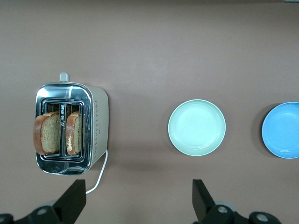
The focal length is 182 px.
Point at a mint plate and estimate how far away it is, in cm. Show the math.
Position in the image: (196, 127)
Opposite edges: (167, 127), (225, 127)
Apparent size = 225 - 167 = 58 px
Real size ≈ 20.2 cm
Depth = focal length · real size / apparent size = 182 · 20.2 / 58 = 63.4 cm
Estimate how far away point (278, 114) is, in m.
0.631
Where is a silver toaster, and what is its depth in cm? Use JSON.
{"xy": [98, 126], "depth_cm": 52.5}
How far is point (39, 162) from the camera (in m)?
0.479
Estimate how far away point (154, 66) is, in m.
0.630
